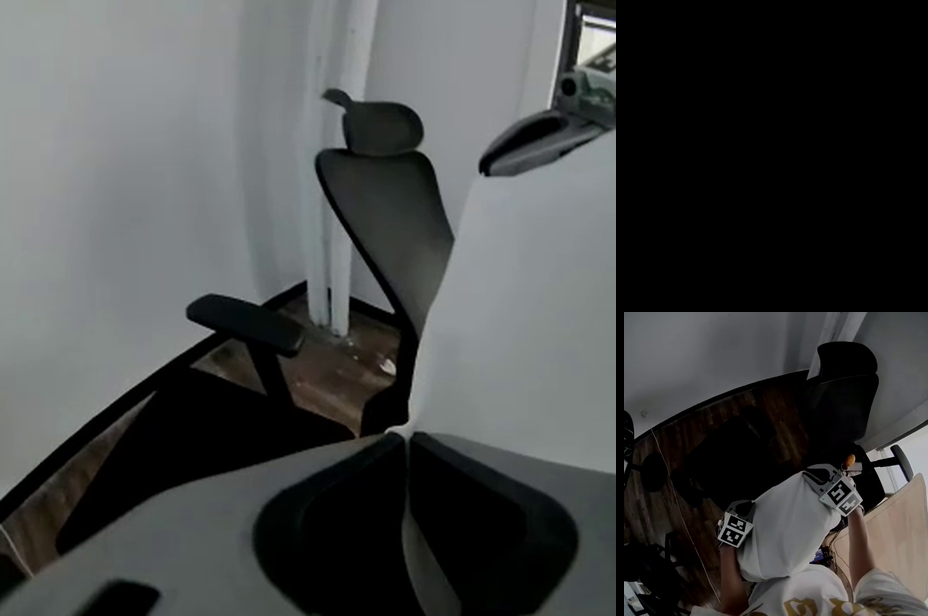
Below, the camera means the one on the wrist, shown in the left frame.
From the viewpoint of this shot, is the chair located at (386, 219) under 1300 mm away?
yes

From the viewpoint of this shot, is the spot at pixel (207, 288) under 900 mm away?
no

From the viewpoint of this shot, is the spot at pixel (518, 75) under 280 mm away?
no

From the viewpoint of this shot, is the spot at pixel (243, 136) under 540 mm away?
no

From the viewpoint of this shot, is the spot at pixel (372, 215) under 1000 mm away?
yes

